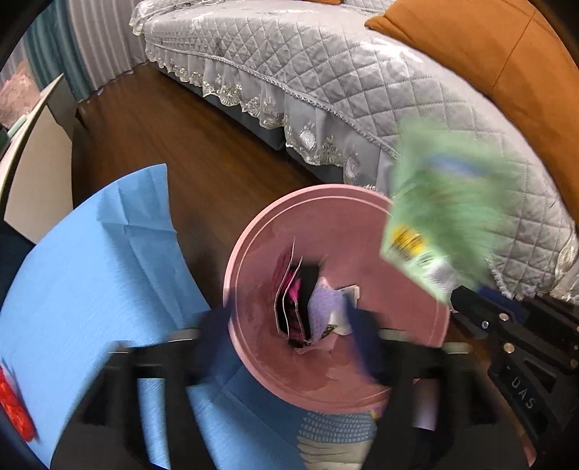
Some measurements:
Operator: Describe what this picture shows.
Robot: A black gripper is at the edge of the view, with a blurry green packet near it, above a round pink bin holding some rubbish, between a blue-covered surface and a sofa with a quilted grey cover.
Operator: Who's closer to the camera, the pink bin near (253, 253) or point (245, 317)? Answer in JSON.
Robot: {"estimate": "point (245, 317)"}
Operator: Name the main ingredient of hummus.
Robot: Chickpeas.
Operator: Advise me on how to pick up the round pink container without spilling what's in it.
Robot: Hold it by opposite sides of the rim and keep it upright as you lift.
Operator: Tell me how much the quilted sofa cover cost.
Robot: I can't tell its price from a photo.
